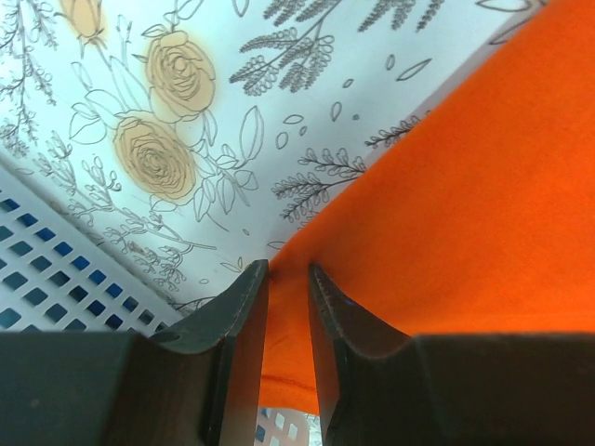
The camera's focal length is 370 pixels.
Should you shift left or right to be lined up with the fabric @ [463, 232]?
right
